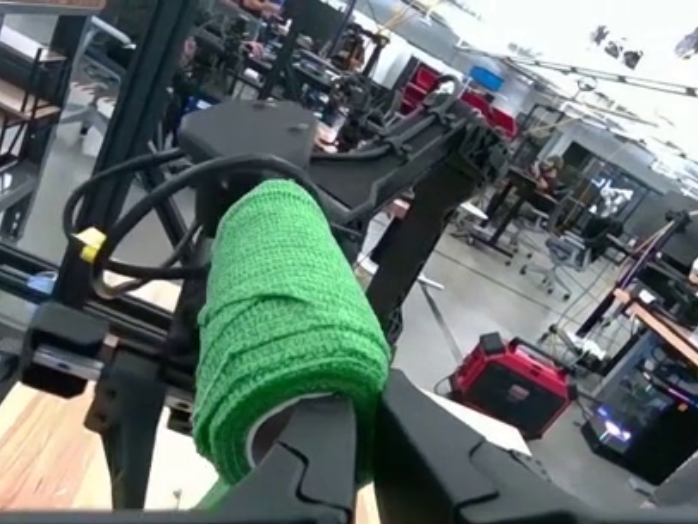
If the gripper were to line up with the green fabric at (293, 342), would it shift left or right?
Confirmed: left.
